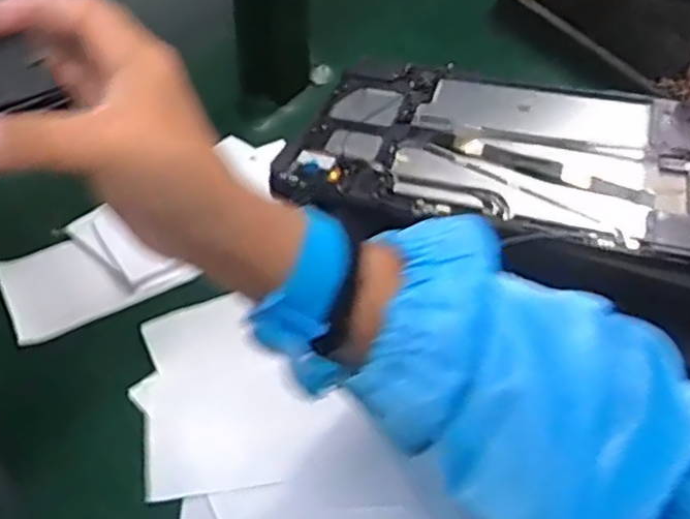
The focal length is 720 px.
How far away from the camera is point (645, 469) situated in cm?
25.3

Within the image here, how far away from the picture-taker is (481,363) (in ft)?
0.860

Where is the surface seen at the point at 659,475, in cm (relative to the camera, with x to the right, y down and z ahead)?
(10.1, 7.0, 25.0)

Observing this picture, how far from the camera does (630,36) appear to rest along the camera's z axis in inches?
25.42

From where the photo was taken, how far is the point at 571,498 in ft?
0.828

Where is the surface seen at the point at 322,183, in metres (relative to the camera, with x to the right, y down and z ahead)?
(-0.014, -0.044, 0.421)

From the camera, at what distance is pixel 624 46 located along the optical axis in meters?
0.639

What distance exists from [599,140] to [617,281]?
4.39 inches

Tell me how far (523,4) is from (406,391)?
0.497 m

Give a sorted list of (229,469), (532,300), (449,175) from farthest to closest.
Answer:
(449,175) > (229,469) > (532,300)

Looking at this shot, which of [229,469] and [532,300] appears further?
[229,469]

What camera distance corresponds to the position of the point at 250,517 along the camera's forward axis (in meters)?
0.332

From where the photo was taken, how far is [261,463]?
34.9cm

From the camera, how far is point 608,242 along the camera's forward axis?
1.264 ft

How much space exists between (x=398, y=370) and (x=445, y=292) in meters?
0.033

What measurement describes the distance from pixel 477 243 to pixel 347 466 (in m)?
0.132

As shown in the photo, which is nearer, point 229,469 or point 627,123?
point 229,469

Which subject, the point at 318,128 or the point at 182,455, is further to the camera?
the point at 318,128

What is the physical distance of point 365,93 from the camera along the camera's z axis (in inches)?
19.32

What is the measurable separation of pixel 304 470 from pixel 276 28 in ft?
1.075

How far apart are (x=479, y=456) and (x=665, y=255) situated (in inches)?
7.01

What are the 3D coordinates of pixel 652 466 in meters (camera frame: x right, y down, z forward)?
(0.100, 0.068, 0.253)

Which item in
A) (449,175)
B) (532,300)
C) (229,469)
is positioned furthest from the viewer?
(449,175)
